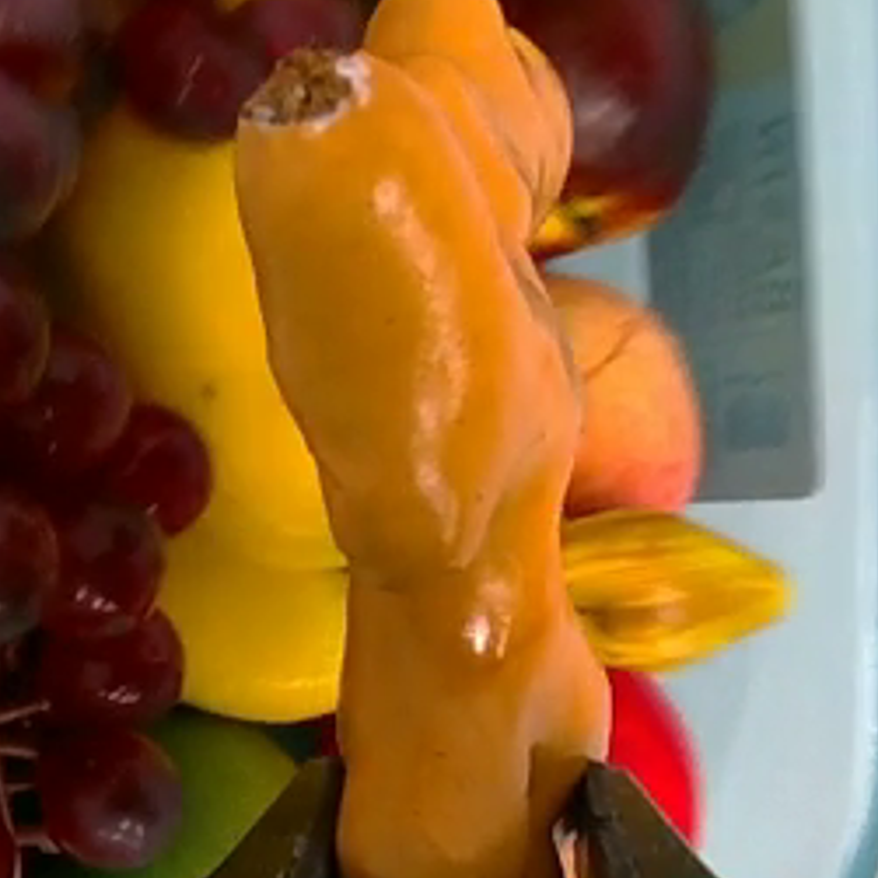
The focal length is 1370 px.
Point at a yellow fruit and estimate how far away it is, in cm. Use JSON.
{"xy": [152, 222], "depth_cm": 20.8}
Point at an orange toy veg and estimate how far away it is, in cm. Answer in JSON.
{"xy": [400, 169], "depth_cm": 9.4}
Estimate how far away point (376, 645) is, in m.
0.120
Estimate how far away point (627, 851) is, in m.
0.116
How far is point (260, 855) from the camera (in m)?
0.115
